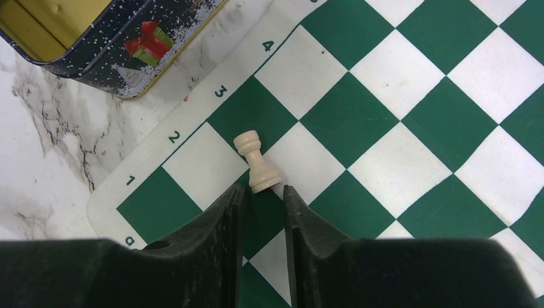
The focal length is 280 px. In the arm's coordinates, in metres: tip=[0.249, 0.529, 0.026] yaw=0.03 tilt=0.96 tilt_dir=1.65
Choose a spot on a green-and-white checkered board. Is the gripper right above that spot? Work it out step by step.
Green-and-white checkered board: pixel (388, 95)
Going straight down, the gripper lands at: (263, 190)
Offset right in the picture ≈ 0.068 m
Offset up in the picture ≈ 0.050 m
Picture right, in the arm's axes = (cos(yaw), sin(yaw)) = (cos(0.03), sin(0.03)) = (1.000, 0.030)
Picture up, in the arm's axes = (-sin(yaw), cos(yaw)) = (-0.030, 1.000)
Move = offset right * picture right + offset up * picture up = 0.068 * (1.000, 0.030) + 0.050 * (-0.030, 1.000) = (0.067, 0.052) m
Goal = tip + move = (0.249, 0.529) + (0.067, 0.052) = (0.316, 0.581) m
Distance to move = sqrt(0.067^2 + 0.052^2) = 0.085 m
Lined up (within 0.02 m)? 0.085 >= 0.02, so no
